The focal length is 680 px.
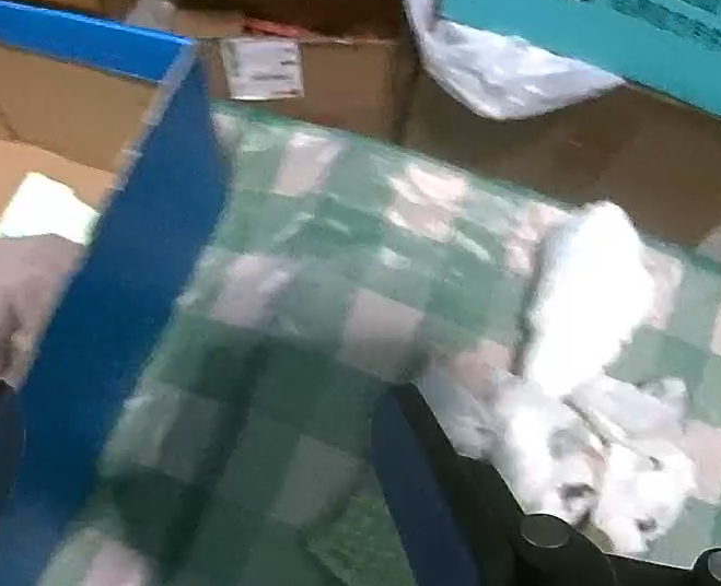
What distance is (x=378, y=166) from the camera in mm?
314

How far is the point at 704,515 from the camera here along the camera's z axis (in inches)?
11.30

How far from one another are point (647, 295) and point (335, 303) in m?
0.138

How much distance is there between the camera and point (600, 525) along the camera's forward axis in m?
0.240

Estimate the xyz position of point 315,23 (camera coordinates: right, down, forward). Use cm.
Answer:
(-4.3, -30.7, 73.0)

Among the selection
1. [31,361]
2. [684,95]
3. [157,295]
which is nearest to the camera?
[31,361]

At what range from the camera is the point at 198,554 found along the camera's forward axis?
242mm

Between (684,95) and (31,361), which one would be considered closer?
(31,361)

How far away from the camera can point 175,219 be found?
0.821ft

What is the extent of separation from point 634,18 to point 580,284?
0.245 m

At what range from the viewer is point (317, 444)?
26.8 cm

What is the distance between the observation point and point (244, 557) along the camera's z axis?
0.246m

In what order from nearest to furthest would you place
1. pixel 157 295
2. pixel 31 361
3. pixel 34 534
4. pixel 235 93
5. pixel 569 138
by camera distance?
1. pixel 31 361
2. pixel 34 534
3. pixel 157 295
4. pixel 569 138
5. pixel 235 93

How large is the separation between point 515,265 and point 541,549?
0.785ft

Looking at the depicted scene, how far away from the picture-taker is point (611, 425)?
245mm

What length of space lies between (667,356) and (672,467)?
0.074 meters

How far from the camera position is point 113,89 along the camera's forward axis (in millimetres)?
251

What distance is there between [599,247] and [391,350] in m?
0.099

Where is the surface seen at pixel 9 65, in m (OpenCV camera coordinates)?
(-0.152, -0.101, 0.256)

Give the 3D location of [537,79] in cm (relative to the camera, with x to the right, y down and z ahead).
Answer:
(12.8, -14.2, 44.2)

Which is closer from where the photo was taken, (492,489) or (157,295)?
(492,489)

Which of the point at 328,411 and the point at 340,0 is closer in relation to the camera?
the point at 328,411

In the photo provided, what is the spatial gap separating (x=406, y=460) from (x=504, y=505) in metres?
0.021
